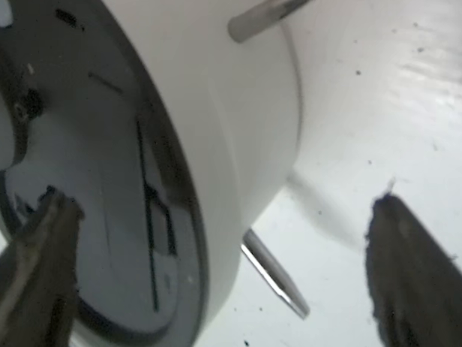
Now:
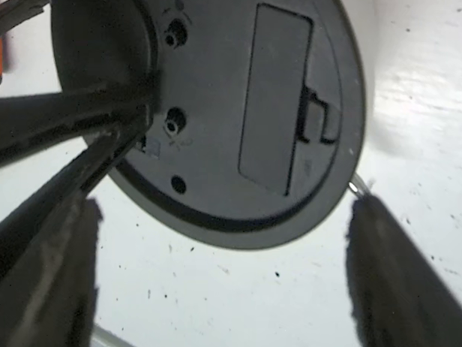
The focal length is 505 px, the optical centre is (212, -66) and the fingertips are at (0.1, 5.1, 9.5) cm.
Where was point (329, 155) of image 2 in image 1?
[178, 274]
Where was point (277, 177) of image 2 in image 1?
[144, 288]
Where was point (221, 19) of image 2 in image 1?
[64, 89]
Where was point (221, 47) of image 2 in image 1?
[71, 121]
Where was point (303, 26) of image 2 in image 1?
[129, 106]
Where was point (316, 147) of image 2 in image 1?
[168, 260]
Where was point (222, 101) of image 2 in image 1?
[83, 186]
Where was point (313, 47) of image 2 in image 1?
[143, 133]
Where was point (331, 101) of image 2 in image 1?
[168, 205]
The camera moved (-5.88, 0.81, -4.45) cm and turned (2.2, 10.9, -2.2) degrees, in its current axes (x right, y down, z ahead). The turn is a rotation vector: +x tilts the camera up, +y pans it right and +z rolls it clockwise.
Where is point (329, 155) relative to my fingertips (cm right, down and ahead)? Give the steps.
In image 1: (178, 274)
Lens distortion: small
With the camera's turn undone = (178, 274) rotated by (-2.2, -10.9, 2.2) degrees = (62, 312)
Shift in x = 62 − 329 = -267 px
Pixels from centre = 62 − 212 = -150 px
Depth = (focal length × move right − pixels from centre × move ahead) / shift = (505 × (-5.88) − (-150) × (-4.45)) / (-267) = (-2969.4 − 667.5) / (-267) = -3636.9 / (-267) = 13.6 cm
Right of the camera ≈ 3.1 cm
Down from the camera ≈ 5.5 cm
Offset = (right, down, depth) − fingertips = (3.1, 5.5, 13.6) − (0.1, 5.1, 9.5) = (3.0, 0.4, 4.1) cm
Between the fingers? no
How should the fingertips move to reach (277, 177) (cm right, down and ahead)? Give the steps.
In image 1: (144, 288)
Lens distortion: small
With the camera's turn undone = (144, 288) rotated by (-2.2, -10.9, 2.2) degrees = (23, 331)
Shift in x = 23 − 277 = -254 px
Pixels from centre = 23 − 212 = -189 px
Depth = (focal length × move right − pixels from centre × move ahead) / shift = (505 × (-5.88) − (-189) × (-4.45)) / (-254) = (-2969.4 − 841.05) / (-254) = -3810.45 / (-254) = 15.0 cm
Right of the camera ≈ 1.9 cm
Down from the camera ≈ 6.7 cm
Offset = (right, down, depth) − fingertips = (1.9, 6.7, 15.0) − (0.1, 5.1, 9.5) = (1.8, 1.6, 5.5) cm
Between the fingers? no
